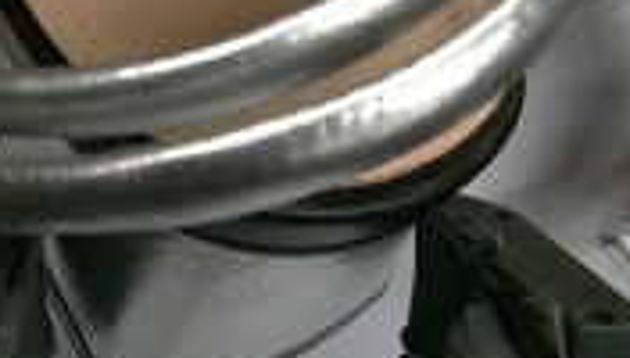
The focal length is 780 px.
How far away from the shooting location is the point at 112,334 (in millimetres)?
94

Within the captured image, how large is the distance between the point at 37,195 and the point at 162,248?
19 millimetres

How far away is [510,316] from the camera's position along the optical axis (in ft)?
0.281

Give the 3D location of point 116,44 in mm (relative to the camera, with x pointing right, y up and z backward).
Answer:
(-20, 14, -77)

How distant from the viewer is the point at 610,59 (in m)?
0.228

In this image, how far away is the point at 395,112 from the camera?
63 millimetres

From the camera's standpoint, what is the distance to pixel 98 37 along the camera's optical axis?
0.250ft

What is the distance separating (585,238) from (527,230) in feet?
0.364

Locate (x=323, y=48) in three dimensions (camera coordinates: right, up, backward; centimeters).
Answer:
(0.0, 1.1, -6.6)

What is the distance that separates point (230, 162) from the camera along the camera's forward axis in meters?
0.060

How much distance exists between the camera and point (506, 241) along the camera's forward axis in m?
0.092

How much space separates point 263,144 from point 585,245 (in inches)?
6.01

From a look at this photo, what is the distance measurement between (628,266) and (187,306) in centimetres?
14.1

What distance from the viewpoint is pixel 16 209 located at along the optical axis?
0.062 meters

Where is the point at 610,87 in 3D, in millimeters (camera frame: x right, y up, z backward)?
(75, 24, -223)

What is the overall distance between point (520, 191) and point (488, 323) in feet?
0.373

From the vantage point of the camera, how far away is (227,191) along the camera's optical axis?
6.0 cm

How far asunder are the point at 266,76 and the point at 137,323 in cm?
4.0
